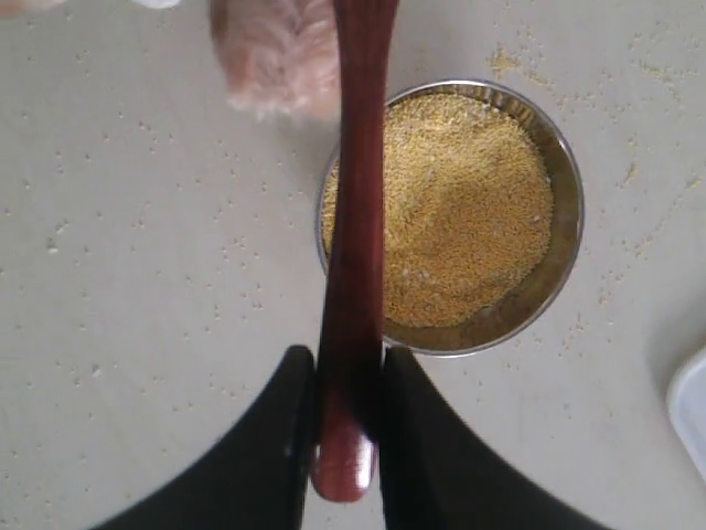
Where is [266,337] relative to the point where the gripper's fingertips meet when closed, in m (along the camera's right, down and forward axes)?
(-0.050, 0.025, 0.207)

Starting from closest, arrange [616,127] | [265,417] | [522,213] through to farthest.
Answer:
1. [265,417]
2. [522,213]
3. [616,127]

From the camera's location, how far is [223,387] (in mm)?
326

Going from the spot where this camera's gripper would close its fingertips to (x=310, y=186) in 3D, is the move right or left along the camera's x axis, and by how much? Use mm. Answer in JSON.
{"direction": "left", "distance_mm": 23}

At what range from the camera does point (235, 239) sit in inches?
12.48

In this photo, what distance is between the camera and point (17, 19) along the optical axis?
0.29 metres

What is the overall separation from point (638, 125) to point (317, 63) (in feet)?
0.96

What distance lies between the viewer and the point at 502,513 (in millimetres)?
63

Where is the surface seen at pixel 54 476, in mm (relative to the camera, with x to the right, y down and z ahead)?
(-170, 135, 316)

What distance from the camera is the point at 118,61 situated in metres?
0.30

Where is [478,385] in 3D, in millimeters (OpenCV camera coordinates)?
(83, 93, 354)

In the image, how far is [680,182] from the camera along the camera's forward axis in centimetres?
36.2

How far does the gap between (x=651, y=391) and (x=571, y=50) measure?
0.23 metres

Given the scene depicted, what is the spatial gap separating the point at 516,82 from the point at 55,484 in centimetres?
36.1

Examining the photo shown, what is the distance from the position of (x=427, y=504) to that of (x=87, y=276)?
28.7 cm

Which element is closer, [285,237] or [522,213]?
[522,213]

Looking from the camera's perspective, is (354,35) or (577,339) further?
(577,339)

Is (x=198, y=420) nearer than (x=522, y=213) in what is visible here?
No

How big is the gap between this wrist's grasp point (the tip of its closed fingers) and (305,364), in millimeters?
19

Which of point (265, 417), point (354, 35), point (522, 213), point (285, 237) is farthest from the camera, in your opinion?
point (285, 237)

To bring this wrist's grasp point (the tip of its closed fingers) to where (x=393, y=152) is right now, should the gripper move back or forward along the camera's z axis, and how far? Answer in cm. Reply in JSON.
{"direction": "forward", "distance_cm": 15.7}

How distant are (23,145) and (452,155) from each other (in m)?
0.23

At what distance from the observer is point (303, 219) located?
0.32 m

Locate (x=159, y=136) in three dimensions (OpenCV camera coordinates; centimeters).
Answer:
(-10.6, -5.9, 30.4)

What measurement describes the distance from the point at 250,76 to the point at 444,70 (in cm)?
21.6

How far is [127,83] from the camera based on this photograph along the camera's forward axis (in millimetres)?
298

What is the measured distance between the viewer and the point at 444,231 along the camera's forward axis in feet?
0.99
